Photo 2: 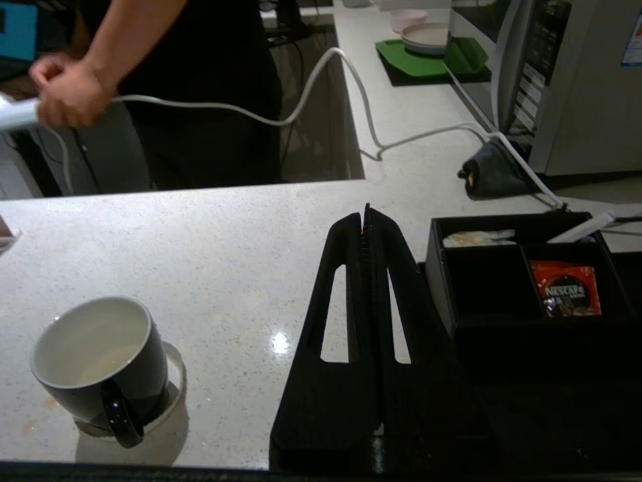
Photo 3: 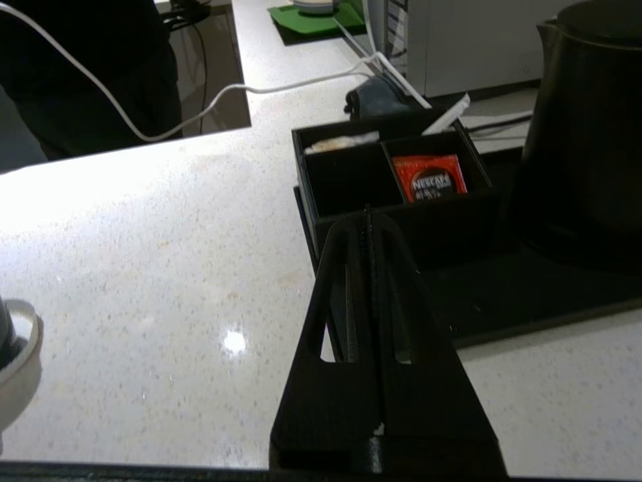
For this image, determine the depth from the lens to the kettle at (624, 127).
28.7 cm

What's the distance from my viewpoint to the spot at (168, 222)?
47.0 cm

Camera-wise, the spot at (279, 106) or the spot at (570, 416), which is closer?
The spot at (570, 416)

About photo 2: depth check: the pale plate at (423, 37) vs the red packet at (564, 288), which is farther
The pale plate

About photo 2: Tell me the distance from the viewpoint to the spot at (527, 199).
57.9 cm

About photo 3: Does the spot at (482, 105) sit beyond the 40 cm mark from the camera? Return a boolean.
True

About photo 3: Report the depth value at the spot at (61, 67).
66.8 cm

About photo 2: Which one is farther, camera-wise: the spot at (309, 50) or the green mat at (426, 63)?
The spot at (309, 50)

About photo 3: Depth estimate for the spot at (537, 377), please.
28.7 cm

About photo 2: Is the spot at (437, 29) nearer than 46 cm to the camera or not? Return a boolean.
False

